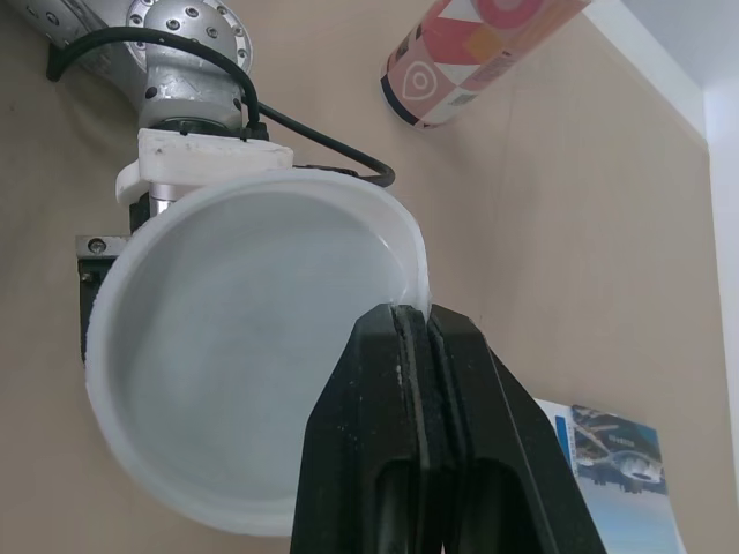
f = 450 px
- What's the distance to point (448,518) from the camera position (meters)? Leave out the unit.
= 0.060
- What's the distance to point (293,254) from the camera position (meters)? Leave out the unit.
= 0.103
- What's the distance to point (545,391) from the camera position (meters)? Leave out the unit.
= 0.337
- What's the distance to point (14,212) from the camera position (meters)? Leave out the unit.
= 0.197
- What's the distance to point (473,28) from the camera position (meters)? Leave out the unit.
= 0.267
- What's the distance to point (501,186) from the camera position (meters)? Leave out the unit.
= 0.374
